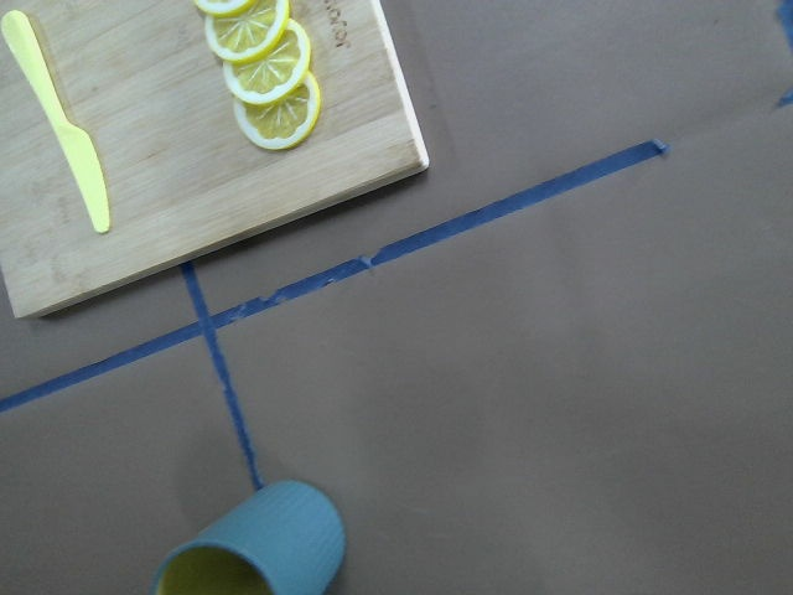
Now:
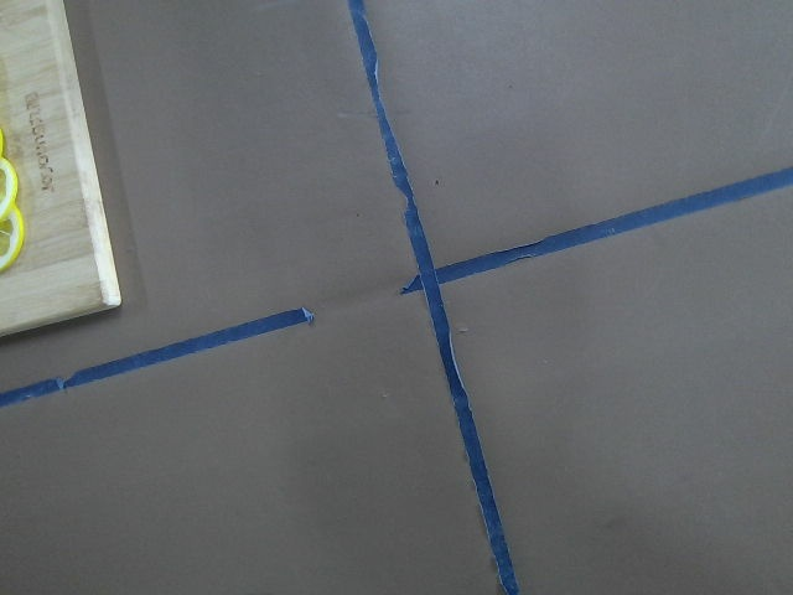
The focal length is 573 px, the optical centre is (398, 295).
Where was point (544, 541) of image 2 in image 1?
out of view
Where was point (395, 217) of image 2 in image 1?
[765, 17]
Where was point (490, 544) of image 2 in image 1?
out of view
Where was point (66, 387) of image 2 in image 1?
[374, 265]
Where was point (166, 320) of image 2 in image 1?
[484, 177]
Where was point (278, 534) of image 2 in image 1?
[640, 399]
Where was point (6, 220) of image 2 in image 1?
[301, 85]
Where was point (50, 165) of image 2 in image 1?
[342, 18]
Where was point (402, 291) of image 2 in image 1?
[780, 103]
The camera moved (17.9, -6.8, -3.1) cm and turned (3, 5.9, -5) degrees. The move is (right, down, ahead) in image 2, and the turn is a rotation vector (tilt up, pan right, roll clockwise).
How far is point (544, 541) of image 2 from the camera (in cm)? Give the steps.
Same point in image 1: out of view, so can't triangulate
Estimated depth ≈ 34.9 cm
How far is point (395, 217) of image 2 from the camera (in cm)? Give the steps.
Same point in image 1: (765, 17)
Lens distortion: small
Without the rotation = (765, 17) rotated by (-3, -5.9, 5) degrees = (699, 96)
Parallax in x = 699 − 395 = 304 px
Pixels from centre = 699 − 398 = 301 px
Depth = (focal length × move right − pixels from centre × move ahead) / parallax = (573 × 17.9 − 301 × (-3.1)) / 304 = (10256.7 − (-933.1)) / 304 = 11189.8 / 304 = 36.8 cm
